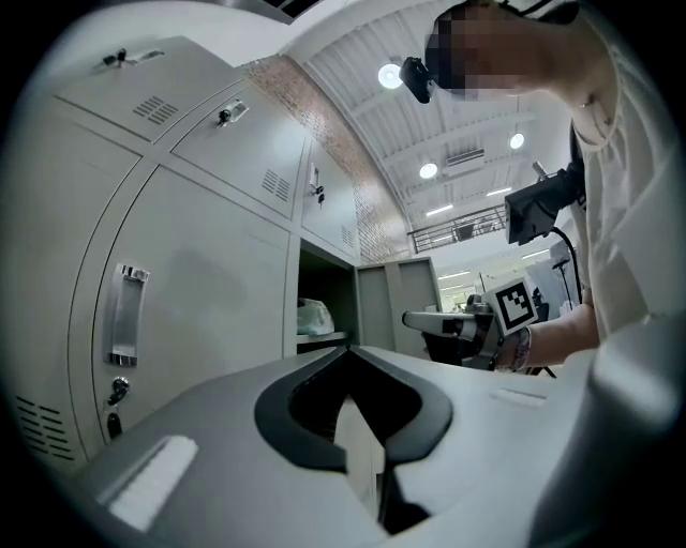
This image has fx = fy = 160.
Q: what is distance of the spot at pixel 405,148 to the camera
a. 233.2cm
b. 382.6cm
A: b
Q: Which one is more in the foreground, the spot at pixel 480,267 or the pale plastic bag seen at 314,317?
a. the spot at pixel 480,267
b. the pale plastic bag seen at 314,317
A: b
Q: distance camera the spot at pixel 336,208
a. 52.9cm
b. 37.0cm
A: a
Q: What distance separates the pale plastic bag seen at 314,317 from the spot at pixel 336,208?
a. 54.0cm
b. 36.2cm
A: b
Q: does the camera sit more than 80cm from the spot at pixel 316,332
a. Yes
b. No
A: b
